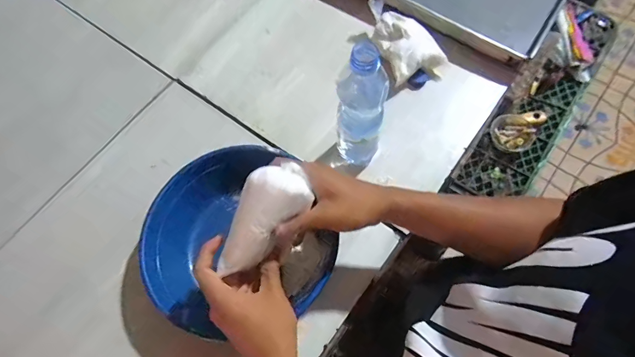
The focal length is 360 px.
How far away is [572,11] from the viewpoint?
0.853m

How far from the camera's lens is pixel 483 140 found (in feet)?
2.516

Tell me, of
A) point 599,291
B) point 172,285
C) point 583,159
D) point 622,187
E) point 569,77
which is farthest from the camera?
point 583,159

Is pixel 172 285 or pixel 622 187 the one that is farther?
pixel 172 285

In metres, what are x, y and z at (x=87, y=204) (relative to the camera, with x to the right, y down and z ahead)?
(-0.431, 0.049, 0.707)

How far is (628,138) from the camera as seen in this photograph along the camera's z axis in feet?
5.142

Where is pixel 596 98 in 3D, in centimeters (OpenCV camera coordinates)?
(128.5, -37.1, 161.2)

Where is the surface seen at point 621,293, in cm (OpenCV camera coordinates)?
(18.4, 6.9, 20.8)

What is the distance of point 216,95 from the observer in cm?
70.8

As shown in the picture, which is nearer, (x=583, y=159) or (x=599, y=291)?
(x=599, y=291)

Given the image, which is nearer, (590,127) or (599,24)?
(599,24)

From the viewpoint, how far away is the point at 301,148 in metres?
0.731

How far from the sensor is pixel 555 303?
234 millimetres

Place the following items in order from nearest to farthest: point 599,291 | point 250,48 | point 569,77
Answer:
1. point 599,291
2. point 250,48
3. point 569,77

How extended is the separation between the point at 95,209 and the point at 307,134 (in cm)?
42.5

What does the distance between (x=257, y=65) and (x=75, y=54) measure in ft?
1.139

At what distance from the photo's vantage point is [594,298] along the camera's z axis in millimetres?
215

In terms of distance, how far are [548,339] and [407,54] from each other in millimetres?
491

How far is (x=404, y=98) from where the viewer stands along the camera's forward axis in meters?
0.657

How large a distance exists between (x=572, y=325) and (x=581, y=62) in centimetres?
81.4

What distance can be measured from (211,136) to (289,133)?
16.4cm

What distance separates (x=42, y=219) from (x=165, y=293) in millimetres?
354

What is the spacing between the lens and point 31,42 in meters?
0.691
